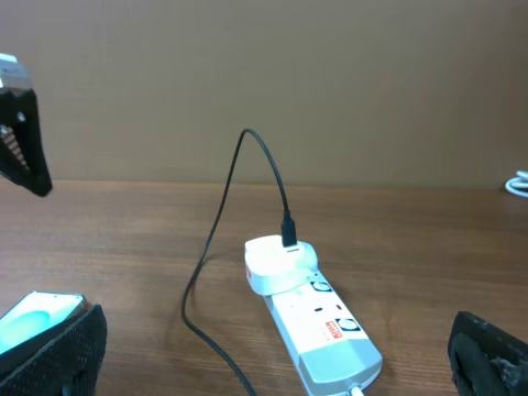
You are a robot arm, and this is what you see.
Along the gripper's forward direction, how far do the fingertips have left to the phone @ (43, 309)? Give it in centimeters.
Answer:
20.1cm ahead.
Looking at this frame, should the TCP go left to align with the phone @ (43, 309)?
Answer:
Yes.
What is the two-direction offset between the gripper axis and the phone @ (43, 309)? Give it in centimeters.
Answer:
It's 23.6cm to the left and 17.8cm down.
